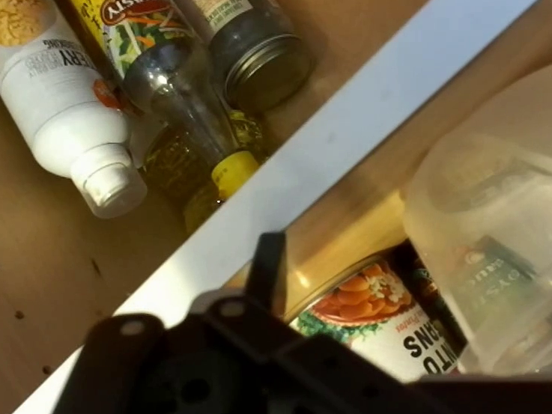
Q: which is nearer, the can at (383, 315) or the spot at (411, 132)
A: The spot at (411, 132) is closest.
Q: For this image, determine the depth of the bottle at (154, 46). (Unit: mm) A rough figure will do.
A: 358 millimetres from the camera.
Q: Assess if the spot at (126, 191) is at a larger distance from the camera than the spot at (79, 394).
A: Yes.
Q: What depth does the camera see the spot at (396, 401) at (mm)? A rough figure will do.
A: About 80 millimetres from the camera.
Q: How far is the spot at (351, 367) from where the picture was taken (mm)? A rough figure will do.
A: 89 millimetres or so.
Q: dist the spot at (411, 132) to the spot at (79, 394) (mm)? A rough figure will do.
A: Approximately 100 millimetres.
